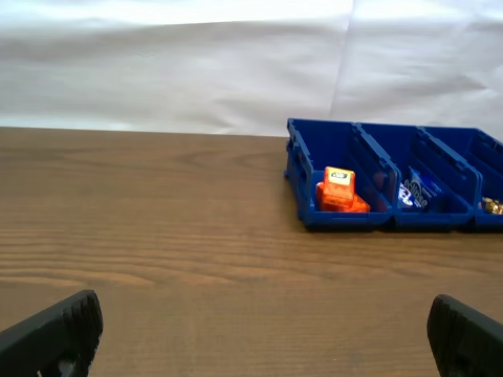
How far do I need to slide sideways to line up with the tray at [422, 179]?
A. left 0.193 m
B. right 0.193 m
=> B
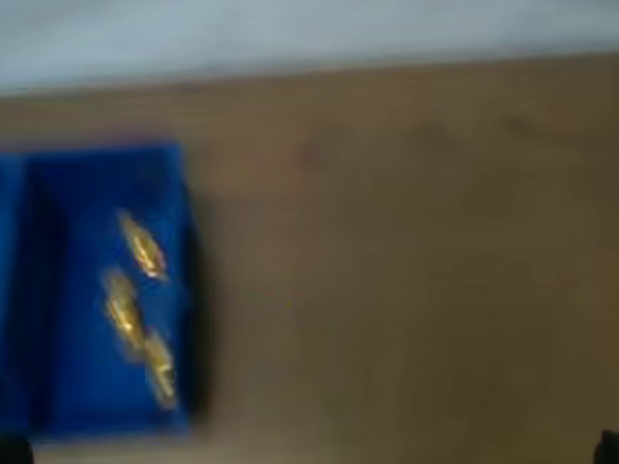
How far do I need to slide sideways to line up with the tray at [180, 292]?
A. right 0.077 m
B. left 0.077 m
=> B
